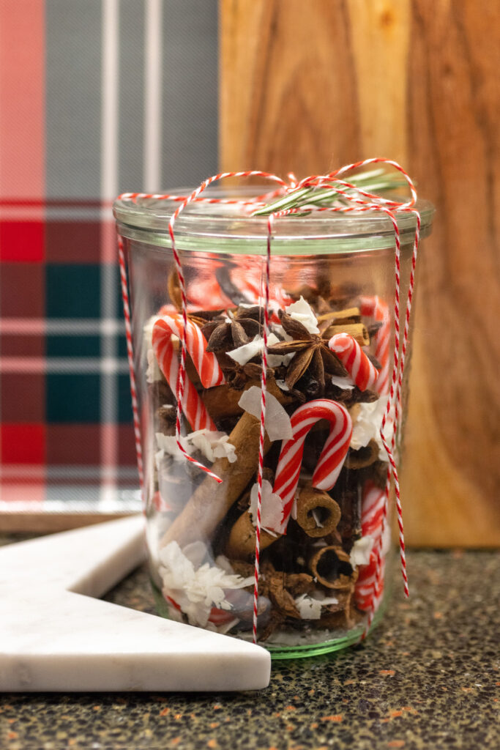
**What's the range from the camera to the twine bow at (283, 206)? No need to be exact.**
Its depth is about 17 in.

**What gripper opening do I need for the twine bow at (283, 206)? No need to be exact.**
I'd say 4 in.

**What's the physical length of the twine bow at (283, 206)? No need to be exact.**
6 in, roughly.

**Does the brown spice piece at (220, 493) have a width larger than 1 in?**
Nope.

